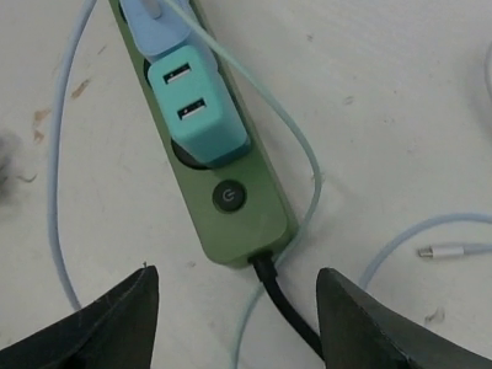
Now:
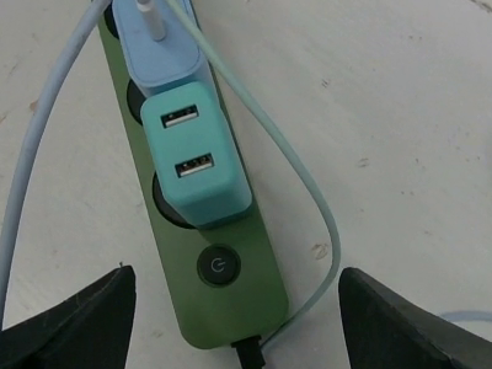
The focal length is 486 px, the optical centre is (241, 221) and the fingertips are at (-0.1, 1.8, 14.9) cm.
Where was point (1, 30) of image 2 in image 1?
[43, 37]
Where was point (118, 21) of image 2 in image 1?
[124, 8]
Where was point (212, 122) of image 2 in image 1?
[202, 74]
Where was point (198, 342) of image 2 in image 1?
[219, 258]
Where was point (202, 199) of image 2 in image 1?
[201, 134]
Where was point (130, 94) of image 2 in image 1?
[145, 67]
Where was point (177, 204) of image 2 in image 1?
[183, 141]
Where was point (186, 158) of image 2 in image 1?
[185, 105]
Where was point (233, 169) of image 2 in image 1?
[222, 108]
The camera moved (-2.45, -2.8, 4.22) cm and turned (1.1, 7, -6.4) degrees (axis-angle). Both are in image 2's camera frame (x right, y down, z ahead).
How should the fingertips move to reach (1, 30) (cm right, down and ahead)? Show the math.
In image 1: (43, 37)
Lens distortion: small
Without the rotation = (43, 37) rotated by (-1.1, -7, 6.4) degrees = (-5, 12)
Shift in y = 12 - 30 = -18 px
Pixels from centre = 12 - 221 = -209 px
Depth = (focal length * move down - pixels from centre * move ahead) / shift = (486 * (-2.8) - (-209) * 4.22) / (-18) = (-1360.8 - (-881.98)) / (-18) = -478.82 / (-18) = 26.6 cm
Right of the camera: about -13.3 cm
Down from the camera: about -10.6 cm
From the fingertips = (right, down, depth) - fingertips = (-13.3, -10.6, 26.6) - (-0.1, 1.8, 14.9) = (-13.2, -12.4, 11.7) cm
Between the fingers? no
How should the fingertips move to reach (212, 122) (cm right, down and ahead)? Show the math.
In image 1: (202, 74)
Lens distortion: small
Without the rotation = (202, 74) rotated by (-1.1, -7, 6.4) degrees = (158, 75)
Shift in x = 158 - 212 = -54 px
Pixels from centre = 158 - 241 = -83 px
Depth = (focal length * move right - pixels from centre * move ahead) / shift = (486 * (-2.45) - (-83) * 4.22) / (-54) = (-1190.7 - (-350.26)) / (-54) = -840.44 / (-54) = 15.6 cm
Right of the camera = (x - centre x) * depth / focal length = (212 - 241) * 15.6 / 486 = -0.9 cm
Down from the camera = (y - centre y) * depth / focal length = (122 - 221) * 15.6 / 486 = -3.2 cm
From the fingertips = (right, down, depth) - fingertips = (-0.9, -3.2, 15.6) - (-0.1, 1.8, 14.9) = (-0.8, -5.0, 0.7) cm
Between the fingers? no
